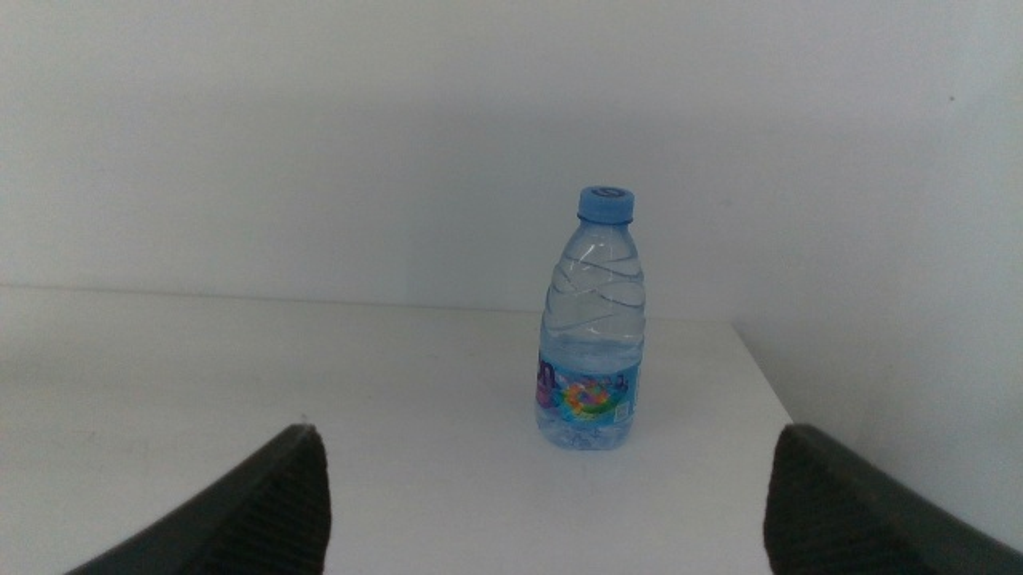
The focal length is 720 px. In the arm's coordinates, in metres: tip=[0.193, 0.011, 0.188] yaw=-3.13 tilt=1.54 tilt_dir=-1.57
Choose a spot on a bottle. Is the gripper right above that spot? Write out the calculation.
Bottle: pixel (595, 321)
Where the gripper would land: below the image
Gap right in the image ~ 0.053 m
Gap up in the image ~ 0.298 m
Image right, in the arm's axes = (cos(yaw), sin(yaw)) = (cos(-3.13), sin(-3.13)) = (-1.000, -0.012)
Image up, in the arm's axes = (-sin(yaw), cos(yaw)) = (0.012, -1.000)
Move = gap right * image right + gap up * image up = 0.053 * (-1.000, -0.012) + 0.298 * (0.012, -1.000) = (-0.049, -0.299) m
Goal = tip + move = (0.193, 0.011) + (-0.049, -0.299) = (0.144, -0.288) m
Distance to move = sqrt((-0.049)**2 + (-0.299)**2) = 0.303 m
Lined up (within 0.02 m)? 0.303 >= 0.02, so no
